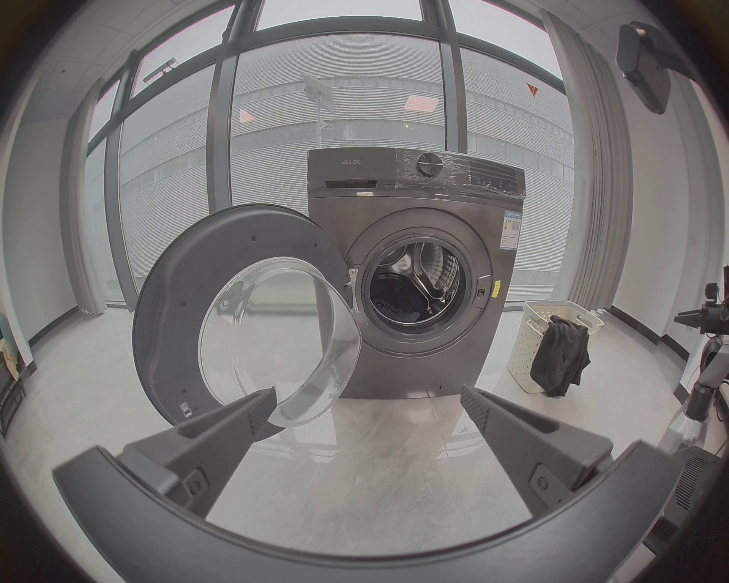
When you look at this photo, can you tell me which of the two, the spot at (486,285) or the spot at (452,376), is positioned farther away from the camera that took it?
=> the spot at (452,376)
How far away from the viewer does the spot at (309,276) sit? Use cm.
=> 35.3 cm
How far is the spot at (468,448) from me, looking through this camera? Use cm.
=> 49.8 cm
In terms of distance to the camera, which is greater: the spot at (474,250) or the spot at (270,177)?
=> the spot at (270,177)
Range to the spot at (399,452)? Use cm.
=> 51.6 cm
